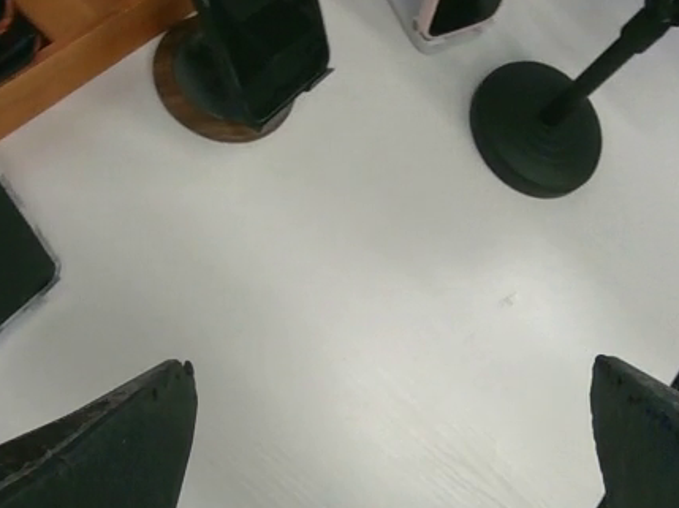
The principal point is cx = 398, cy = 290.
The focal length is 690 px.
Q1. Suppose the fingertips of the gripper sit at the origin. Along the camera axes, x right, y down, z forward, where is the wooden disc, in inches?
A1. (-4.3, -4.8, 11.5)

